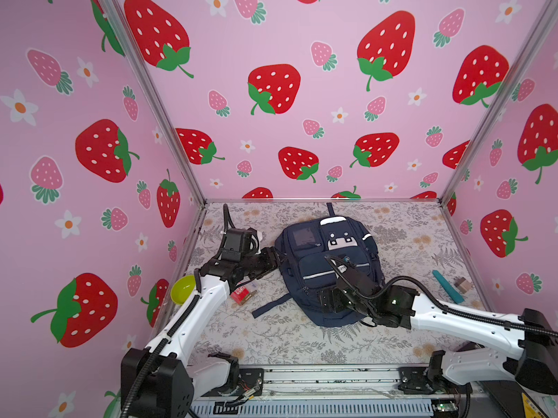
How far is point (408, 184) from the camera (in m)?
1.209
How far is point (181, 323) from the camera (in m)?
0.453
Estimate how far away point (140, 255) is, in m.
0.833
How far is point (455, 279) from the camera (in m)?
0.966
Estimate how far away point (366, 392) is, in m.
0.746
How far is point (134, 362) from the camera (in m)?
0.396
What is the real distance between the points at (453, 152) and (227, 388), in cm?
119.2
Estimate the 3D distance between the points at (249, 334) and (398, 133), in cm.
94.0
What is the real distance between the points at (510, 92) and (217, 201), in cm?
123.9
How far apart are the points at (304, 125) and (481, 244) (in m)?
0.828
